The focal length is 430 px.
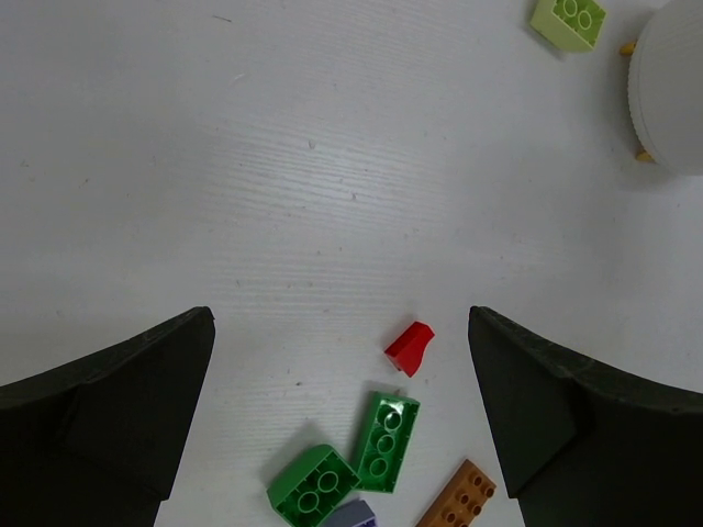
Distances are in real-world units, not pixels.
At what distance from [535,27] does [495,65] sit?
0.044 metres

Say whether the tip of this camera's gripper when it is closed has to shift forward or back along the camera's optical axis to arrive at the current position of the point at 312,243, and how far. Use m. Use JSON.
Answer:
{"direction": "forward", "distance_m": 0.115}

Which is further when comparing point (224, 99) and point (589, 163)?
point (589, 163)

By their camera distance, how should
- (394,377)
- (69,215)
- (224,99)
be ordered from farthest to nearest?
(394,377) → (224,99) → (69,215)

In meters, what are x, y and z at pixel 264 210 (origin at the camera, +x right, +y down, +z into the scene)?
(-0.053, -0.035, 0.252)

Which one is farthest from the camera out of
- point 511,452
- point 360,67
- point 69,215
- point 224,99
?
point 360,67

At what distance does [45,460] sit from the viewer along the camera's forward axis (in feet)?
0.232

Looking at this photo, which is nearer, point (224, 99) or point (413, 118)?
point (224, 99)

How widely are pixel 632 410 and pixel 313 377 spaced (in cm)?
22.4

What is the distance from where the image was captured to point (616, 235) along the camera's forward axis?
14.40 inches

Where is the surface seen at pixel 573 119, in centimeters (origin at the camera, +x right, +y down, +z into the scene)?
(17.4, -11.9, 33.8)

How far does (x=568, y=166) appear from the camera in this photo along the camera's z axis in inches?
13.34

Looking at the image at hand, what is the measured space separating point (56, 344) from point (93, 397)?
0.167 meters

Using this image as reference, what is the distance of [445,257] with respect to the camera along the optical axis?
30.1 cm

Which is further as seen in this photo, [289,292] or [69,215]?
[289,292]

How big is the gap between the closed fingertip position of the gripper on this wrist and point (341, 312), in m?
0.126

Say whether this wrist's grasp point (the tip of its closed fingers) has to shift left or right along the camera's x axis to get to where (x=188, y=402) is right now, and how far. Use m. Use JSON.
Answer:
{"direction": "left", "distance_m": 0.045}

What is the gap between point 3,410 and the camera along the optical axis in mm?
66

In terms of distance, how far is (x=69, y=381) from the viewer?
8.4 cm

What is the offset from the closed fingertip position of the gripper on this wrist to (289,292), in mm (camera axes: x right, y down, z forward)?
(-34, -2, 112)

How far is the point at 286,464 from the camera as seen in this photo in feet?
0.882

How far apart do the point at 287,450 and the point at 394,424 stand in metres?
0.072

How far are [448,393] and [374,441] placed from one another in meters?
0.067

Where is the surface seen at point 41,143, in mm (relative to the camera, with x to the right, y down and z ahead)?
(-154, -62, 208)

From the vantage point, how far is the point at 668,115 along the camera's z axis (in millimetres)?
312

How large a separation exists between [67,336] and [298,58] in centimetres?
19.9

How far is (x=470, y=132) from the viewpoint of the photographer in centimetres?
30.2
